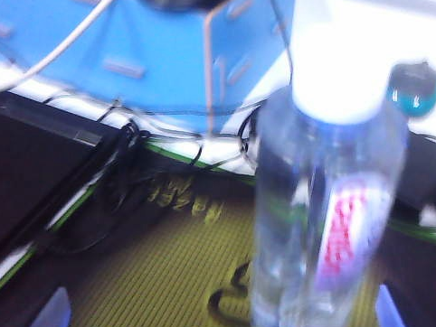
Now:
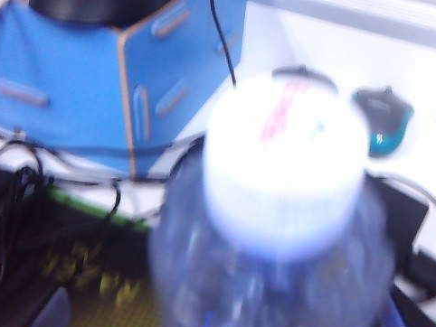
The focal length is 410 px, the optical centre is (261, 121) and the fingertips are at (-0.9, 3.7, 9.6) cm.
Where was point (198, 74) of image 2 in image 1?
[258, 50]
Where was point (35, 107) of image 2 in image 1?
[133, 78]
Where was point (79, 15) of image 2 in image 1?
[173, 3]
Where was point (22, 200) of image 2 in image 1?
[128, 147]
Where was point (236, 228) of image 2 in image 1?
[313, 112]
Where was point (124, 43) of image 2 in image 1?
[209, 23]
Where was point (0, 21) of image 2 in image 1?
[110, 10]
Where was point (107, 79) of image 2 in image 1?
[193, 52]
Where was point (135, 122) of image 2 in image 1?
[213, 87]
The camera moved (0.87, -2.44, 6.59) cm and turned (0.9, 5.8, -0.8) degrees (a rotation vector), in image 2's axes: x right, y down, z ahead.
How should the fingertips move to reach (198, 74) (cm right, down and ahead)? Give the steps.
In image 1: (258, 50)
Lens distortion: small
With the camera's turn undone = (258, 50) rotated by (-0.9, -5.8, 0.8) degrees = (217, 56)
Parallax in x = 217 - 198 = 19 px
Pixels from centre = 217 - 261 = -44 px
Depth = (focal length * move right - pixels from centre * move ahead) / parallax = (410 * 0.87 - (-44) * 6.59) / 19 = (356.7 - (-289.96)) / 19 = 646.66 / 19 = 34.0 cm
Right of the camera = (x - centre x) * depth / focal length = (198 - 261) * 34.0 / 410 = -5.2 cm
Down from the camera = (y - centre y) * depth / focal length = (74 - 121) * 34.0 / 410 = -3.9 cm
From the fingertips = (right, down, depth) - fingertips = (-5.2, -3.9, 34.0) - (-0.9, 3.7, 9.6) = (-4.3, -7.6, 24.4) cm
Between the fingers? no
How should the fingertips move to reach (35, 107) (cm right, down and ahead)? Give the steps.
In image 1: (133, 78)
Lens distortion: small
With the camera's turn undone = (133, 78) rotated by (-0.9, -5.8, 0.8) degrees = (87, 81)
Parallax in x = 87 - 35 = 52 px
Pixels from centre = 87 - 261 = -174 px
Depth = (focal length * move right - pixels from centre * move ahead) / parallax = (410 * 0.87 - (-174) * 6.59) / 52 = (356.7 - (-1146.66)) / 52 = 1503.36 / 52 = 28.9 cm
Right of the camera: about -15.7 cm
Down from the camera: about -1.0 cm
From the fingertips = (right, down, depth) - fingertips = (-15.7, -1.0, 28.9) - (-0.9, 3.7, 9.6) = (-14.8, -4.7, 19.3) cm
Between the fingers? no
